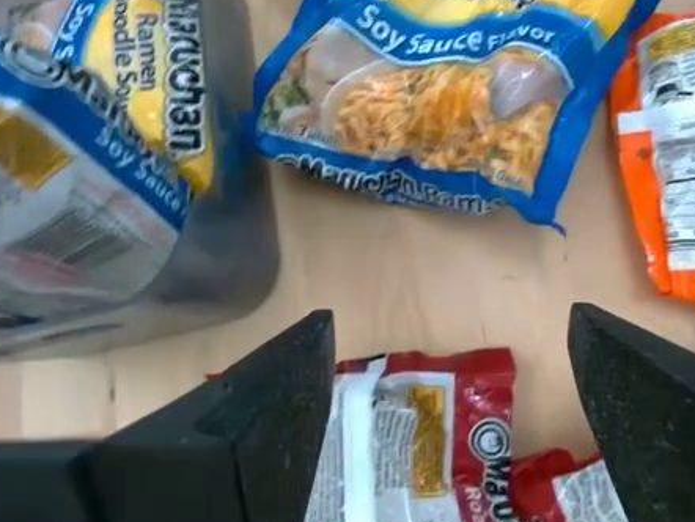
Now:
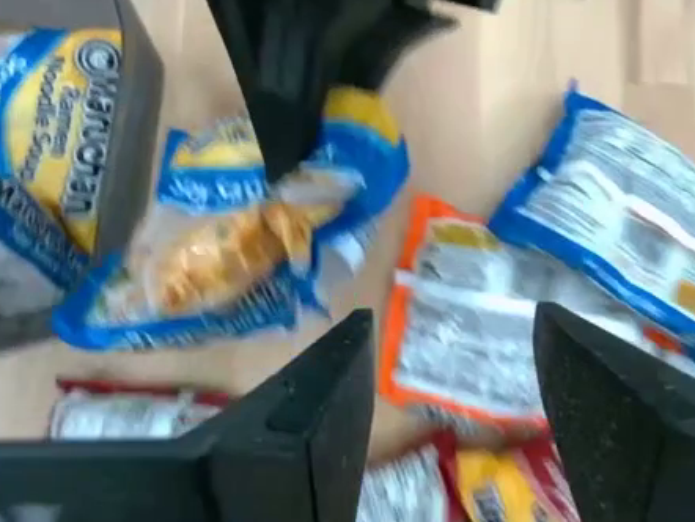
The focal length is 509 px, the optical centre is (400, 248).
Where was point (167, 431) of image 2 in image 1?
[370, 408]
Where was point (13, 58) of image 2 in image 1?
[79, 8]
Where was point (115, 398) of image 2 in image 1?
hidden
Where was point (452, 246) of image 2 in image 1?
[693, 51]
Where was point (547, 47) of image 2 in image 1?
out of view
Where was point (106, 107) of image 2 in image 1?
[190, 27]
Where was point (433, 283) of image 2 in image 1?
[683, 104]
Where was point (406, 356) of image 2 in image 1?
[679, 223]
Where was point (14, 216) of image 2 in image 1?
[100, 116]
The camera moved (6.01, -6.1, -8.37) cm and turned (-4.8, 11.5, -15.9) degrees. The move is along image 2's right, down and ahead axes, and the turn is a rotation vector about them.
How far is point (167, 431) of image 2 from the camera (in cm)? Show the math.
Same point in image 1: (370, 408)
Lens distortion: small
Without the rotation = (370, 408) rotated by (4.8, -11.5, 15.9) degrees = (230, 339)
Parallax in y = 339 - 431 = -92 px
Pixels from centre = 339 - 248 = 91 px
Depth = (focal length * move down - pixels from centre * move ahead) / parallax = (509 * (-6.1) - 91 * (-8.37)) / (-92) = (-3104.9 - (-761.67)) / (-92) = -2343.23 / (-92) = 25.5 cm
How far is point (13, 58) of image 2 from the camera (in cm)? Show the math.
Same point in image 1: (79, 8)
Lens distortion: small
Without the rotation = (79, 8) rotated by (4.8, -11.5, 15.9) degrees = (-2, -204)
Parallax in y = -204 - 58 = -262 px
Pixels from centre = -204 - 248 = -452 px
Depth = (focal length * move down - pixels from centre * move ahead) / parallax = (509 * (-6.1) - (-452) * (-8.37)) / (-262) = (-3104.9 - 3783.24) / (-262) = -6888.14 / (-262) = 26.3 cm
